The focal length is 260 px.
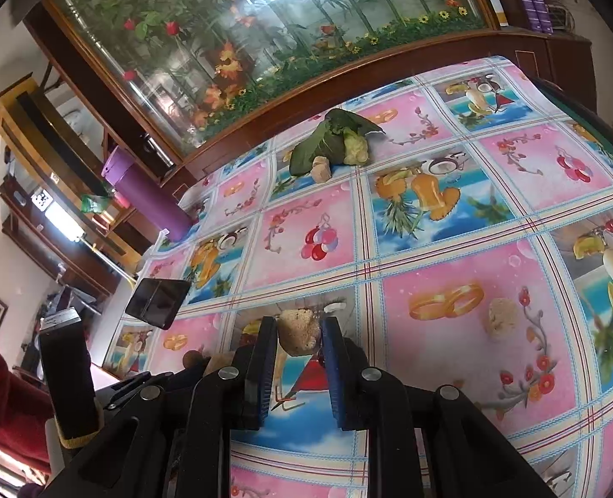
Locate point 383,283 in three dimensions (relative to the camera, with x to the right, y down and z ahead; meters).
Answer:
(0.059, 0.026, 0.191)

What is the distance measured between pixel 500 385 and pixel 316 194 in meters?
0.279

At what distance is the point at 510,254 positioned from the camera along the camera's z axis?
146 millimetres

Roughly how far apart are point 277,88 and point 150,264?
1011mm

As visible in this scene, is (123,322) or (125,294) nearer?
(123,322)

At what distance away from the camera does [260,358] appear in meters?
0.087

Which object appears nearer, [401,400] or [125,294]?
[401,400]

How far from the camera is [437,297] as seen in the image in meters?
0.161

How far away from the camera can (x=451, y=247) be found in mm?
178

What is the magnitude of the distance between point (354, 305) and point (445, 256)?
3.14 inches

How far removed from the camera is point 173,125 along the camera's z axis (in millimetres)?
1220

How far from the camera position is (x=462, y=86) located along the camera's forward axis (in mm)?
281

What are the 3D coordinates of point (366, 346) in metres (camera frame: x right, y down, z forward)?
(0.042, 0.067, 0.166)

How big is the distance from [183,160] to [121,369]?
1.319 m

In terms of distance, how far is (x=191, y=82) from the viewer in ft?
3.369

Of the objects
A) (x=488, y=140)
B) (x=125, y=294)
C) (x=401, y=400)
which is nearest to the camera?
(x=401, y=400)

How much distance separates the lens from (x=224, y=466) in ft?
0.139

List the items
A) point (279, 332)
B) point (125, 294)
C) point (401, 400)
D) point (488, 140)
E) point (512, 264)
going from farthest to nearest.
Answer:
1. point (125, 294)
2. point (488, 140)
3. point (512, 264)
4. point (279, 332)
5. point (401, 400)

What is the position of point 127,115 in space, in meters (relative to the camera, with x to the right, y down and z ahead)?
(-1.121, -0.863, 1.194)

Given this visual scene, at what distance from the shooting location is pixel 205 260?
360 millimetres

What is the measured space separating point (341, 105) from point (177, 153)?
124.5cm

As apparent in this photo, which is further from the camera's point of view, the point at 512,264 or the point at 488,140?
the point at 488,140

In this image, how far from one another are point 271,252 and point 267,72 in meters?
1.126
